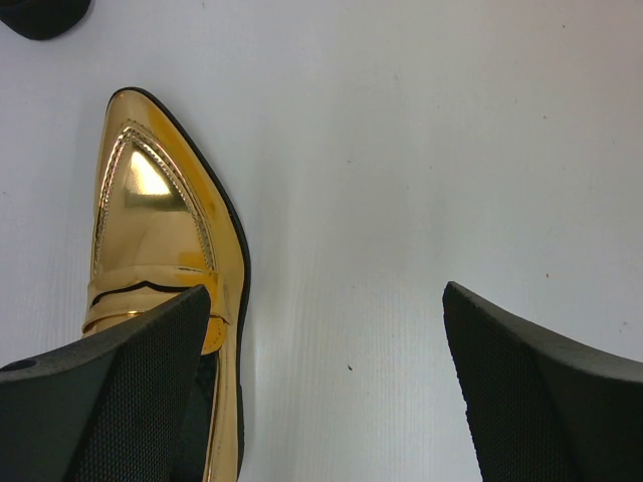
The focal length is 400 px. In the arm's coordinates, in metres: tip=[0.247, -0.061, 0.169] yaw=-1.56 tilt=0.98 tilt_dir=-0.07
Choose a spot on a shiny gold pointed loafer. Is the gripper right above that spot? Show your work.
Shiny gold pointed loafer: pixel (151, 231)
Spot straight below the gripper: (300, 286)
Error right in the picture ≈ -0.097 m
Error up in the picture ≈ 0.035 m
Picture right, in the arm's axes = (cos(yaw), sin(yaw)) = (cos(-1.56), sin(-1.56)) = (0.011, -1.000)
Picture up, in the arm's axes = (-sin(yaw), cos(yaw)) = (1.000, 0.011)
Move = error right * picture right + error up * picture up = -0.097 * (0.011, -1.000) + 0.035 * (1.000, 0.011) = (0.034, 0.097) m
Target = tip + move = (0.247, -0.061) + (0.034, 0.097) = (0.281, 0.036) m
Length of the move = sqrt(0.034^2 + 0.097^2) = 0.103 m
Lined up (within 0.02 m)? 0.103 >= 0.02, so no
